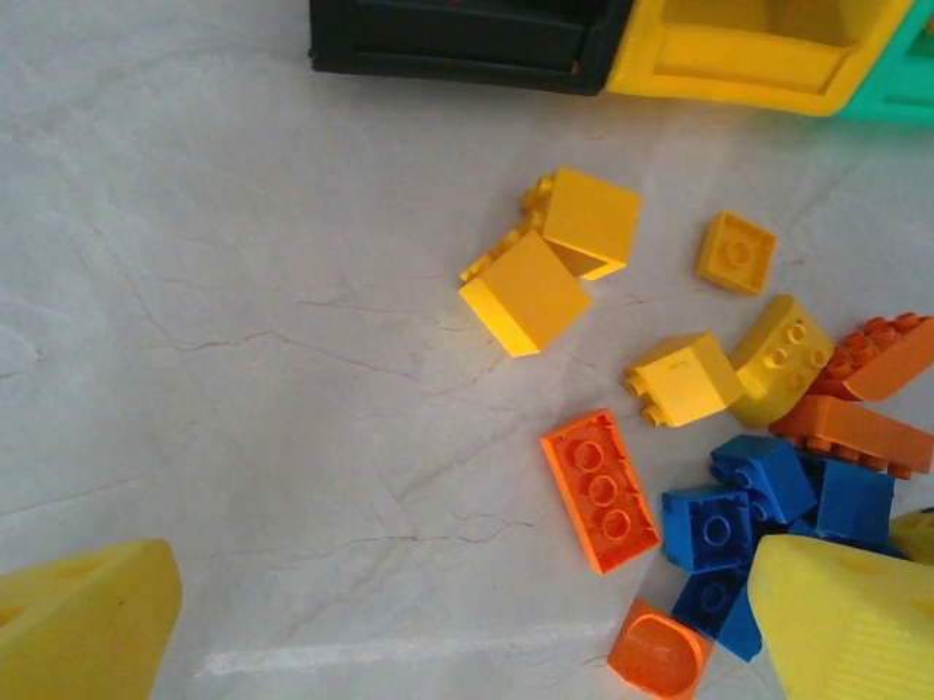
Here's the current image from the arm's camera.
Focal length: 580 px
Moving sideways, through which edge could the yellow brick at (686,379) leave the frame only after the longer trip: left or right?
Left
If the orange brick at (886,353) is the target, which direction of camera turn would worsen the aim, right or left?
Left
If the orange lego at (588,458) tows the orange brick at (886,353) behind it, which way is the pair heading in the image, right or left?
Left
